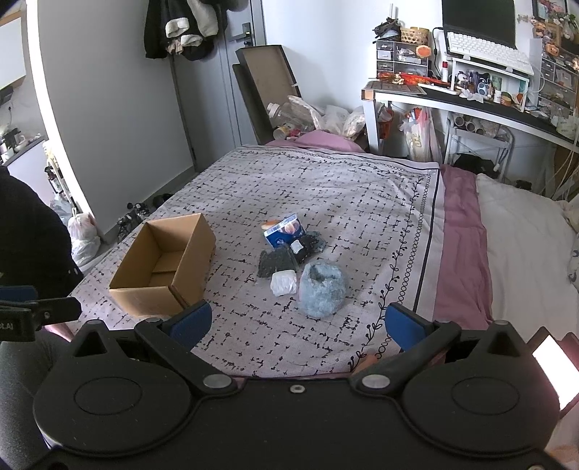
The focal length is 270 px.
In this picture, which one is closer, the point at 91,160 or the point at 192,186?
the point at 192,186

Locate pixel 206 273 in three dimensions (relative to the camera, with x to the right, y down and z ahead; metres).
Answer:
(-0.178, 0.067, 0.509)

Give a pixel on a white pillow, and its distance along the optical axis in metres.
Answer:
[524,246], 0.482 metres

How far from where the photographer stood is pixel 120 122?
1270 mm

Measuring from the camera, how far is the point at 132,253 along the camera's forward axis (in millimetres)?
486

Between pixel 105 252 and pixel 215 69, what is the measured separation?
1.307m

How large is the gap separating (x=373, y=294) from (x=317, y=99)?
1181mm

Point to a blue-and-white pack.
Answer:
(284, 231)

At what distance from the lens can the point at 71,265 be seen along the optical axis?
3.422 feet

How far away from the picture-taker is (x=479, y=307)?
0.361 meters

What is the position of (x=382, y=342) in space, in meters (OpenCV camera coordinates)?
(0.129, 0.156, 0.375)

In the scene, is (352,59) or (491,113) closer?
(491,113)

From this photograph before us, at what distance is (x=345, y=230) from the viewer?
570 millimetres

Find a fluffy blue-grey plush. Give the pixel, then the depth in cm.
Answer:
[321, 289], 39.1 cm

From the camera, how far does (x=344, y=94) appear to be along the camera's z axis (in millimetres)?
1204

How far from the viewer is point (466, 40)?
652 mm

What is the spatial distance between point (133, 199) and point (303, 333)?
1.623 m

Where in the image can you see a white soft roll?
[284,283]

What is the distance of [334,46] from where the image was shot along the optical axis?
3.461 feet

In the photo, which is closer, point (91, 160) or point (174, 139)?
point (91, 160)

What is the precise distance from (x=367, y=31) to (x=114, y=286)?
1.333 meters
